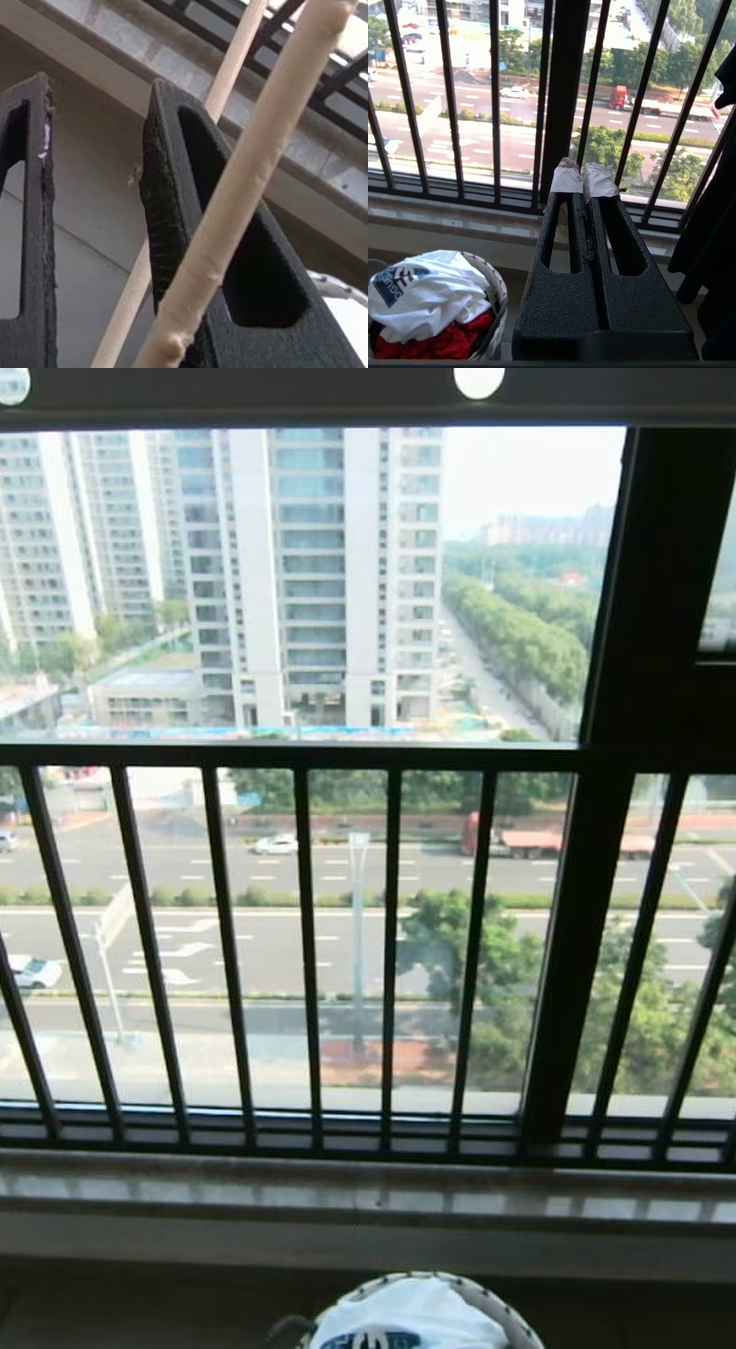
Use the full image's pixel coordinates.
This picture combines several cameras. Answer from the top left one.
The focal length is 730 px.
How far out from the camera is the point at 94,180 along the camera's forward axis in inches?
55.01

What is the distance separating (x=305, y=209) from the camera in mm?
1372

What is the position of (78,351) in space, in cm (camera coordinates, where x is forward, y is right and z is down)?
(130.8, -19.0, 29.4)

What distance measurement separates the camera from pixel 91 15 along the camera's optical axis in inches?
46.35

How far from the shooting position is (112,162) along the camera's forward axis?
4.634 feet

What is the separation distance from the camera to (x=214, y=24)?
116.6cm

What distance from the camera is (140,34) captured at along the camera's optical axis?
1.20 m

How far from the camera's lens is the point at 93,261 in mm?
1370

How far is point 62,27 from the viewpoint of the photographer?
4.059 ft

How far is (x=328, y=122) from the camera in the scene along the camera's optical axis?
4.078 feet
